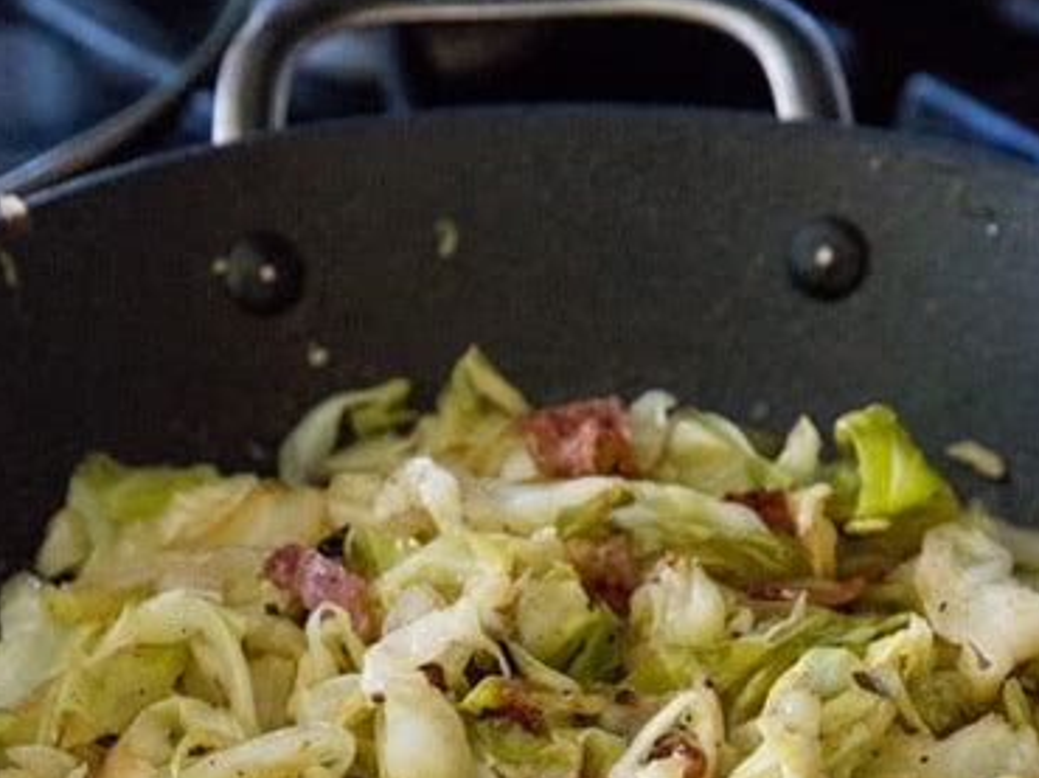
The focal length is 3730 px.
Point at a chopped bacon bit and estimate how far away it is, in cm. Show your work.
Position in the image: (579, 439)
Edges: (523, 436), (630, 442)
Size in pixels = √((630 − 523)² + (442 − 436)²) = 107 px
Actual size ≈ 2.0 cm
Distance from the camera = focal length × actual size / size in pixels = 3730 × 2.0 / 107 = 69.7 cm
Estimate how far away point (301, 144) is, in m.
0.730
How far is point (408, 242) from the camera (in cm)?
74.3
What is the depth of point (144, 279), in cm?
72.7
